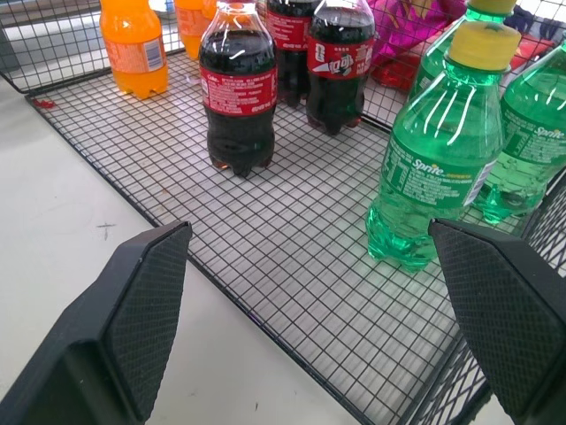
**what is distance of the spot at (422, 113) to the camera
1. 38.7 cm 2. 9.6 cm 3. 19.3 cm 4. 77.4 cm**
3

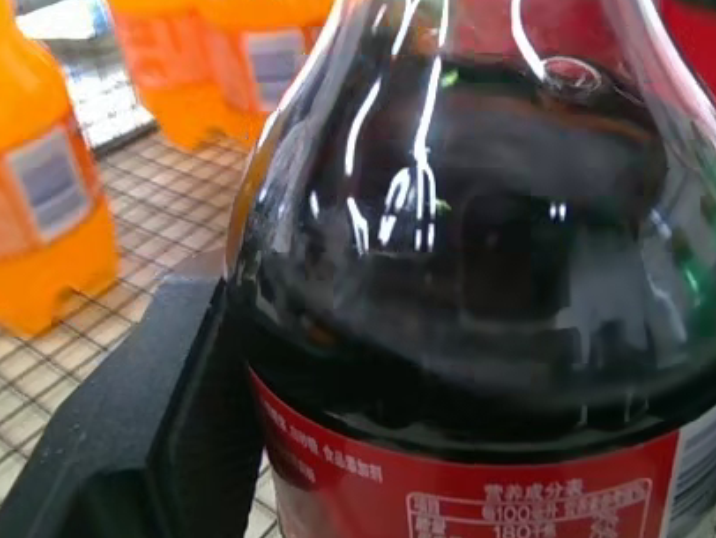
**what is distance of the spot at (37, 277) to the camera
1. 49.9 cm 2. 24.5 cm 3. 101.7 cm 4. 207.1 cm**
2

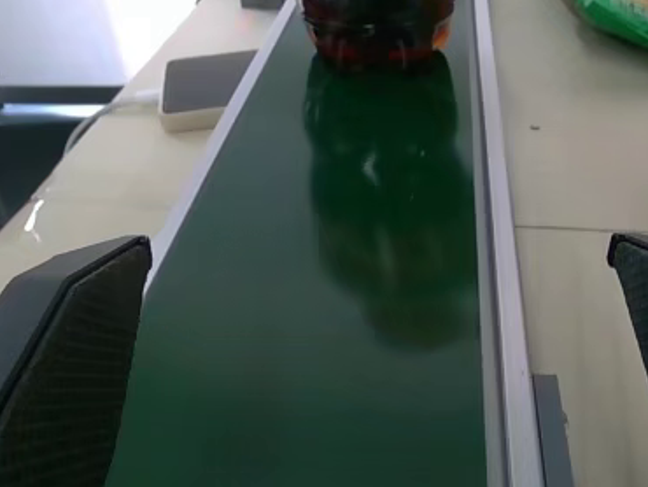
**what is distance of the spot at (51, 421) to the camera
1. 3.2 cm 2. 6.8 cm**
2

